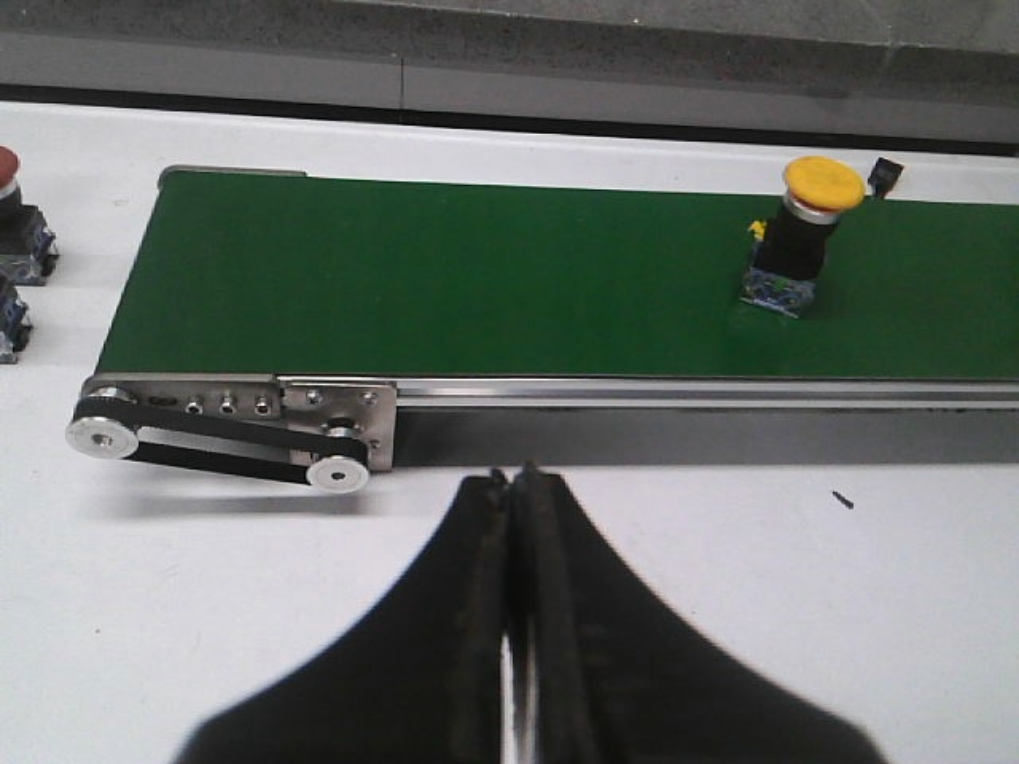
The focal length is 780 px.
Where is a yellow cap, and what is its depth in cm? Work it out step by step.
Location: (825, 183)
Endpoints: (785, 170), (863, 196)
Apparent size = √((863 − 785)² + (196 − 170)²) = 82 px
Actual size ≈ 3.8 cm
Depth = focal length × actual size / apparent size = 780 × 3.8 / 82 = 36.1 cm
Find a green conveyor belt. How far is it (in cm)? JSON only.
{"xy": [263, 271], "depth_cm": 38.8}
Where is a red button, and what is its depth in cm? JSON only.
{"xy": [8, 159], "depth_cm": 41.7}
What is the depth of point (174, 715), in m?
0.310
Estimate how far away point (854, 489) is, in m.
0.426
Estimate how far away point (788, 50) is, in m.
0.595
